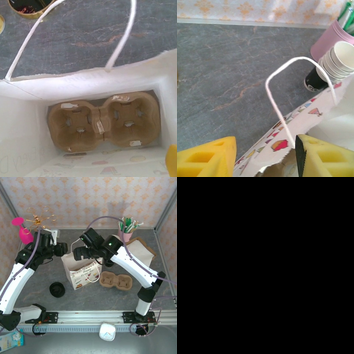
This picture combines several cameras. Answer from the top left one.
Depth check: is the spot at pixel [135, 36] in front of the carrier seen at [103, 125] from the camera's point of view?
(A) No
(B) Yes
(A) No
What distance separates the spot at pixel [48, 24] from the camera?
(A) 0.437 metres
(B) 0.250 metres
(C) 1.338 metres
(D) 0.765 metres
(A) 0.437 metres
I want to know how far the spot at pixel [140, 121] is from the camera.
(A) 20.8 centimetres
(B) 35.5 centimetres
(B) 35.5 centimetres
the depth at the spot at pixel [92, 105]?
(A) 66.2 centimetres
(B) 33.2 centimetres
(B) 33.2 centimetres
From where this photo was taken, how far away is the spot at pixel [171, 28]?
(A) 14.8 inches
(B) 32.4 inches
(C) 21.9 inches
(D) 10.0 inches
(A) 14.8 inches
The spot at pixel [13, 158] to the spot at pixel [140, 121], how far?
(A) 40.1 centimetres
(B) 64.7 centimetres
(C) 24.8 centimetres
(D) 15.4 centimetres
(C) 24.8 centimetres
